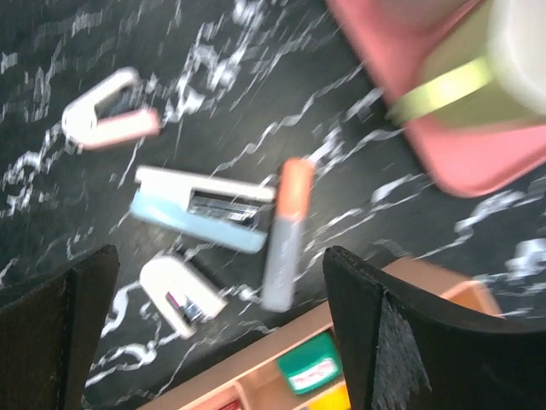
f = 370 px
From the camera's view, which way should the yellow-green cup not be slid if it is meant to get closer to the white stapler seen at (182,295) sideways: left or right? Answer: right
With equal real widths, which would appear narrower in the image: the yellow-green cup or the white stapler? Answer: the white stapler
Suppose a sound pulse were emitted from the camera. Which would it hit later, the yellow-green cup or the white stapler? Answer: the white stapler
In the camera image, is it false that the white stapler isn't on the yellow-green cup's left? Answer: yes
Pushing a blind up over this picture from the bottom, which disappears first: the white stapler or the yellow-green cup? Answer: the white stapler
